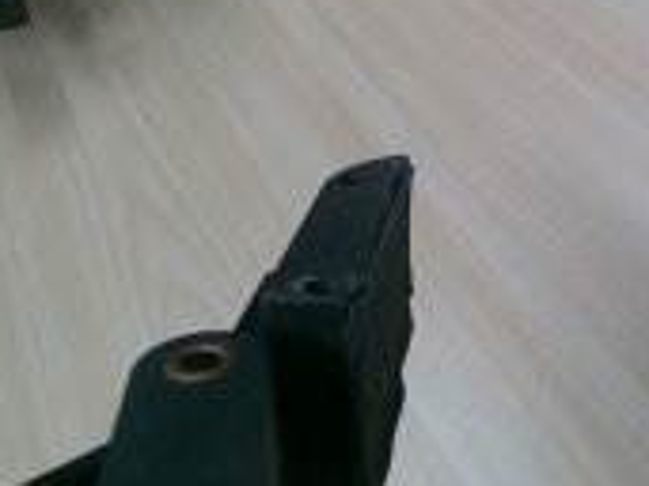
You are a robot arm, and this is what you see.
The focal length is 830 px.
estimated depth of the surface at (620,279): 17 centimeters.
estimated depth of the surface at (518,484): 16 centimeters.
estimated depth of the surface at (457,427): 17 centimeters.
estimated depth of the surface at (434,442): 18 centimeters.
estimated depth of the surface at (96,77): 31 centimeters.
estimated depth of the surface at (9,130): 33 centimeters.
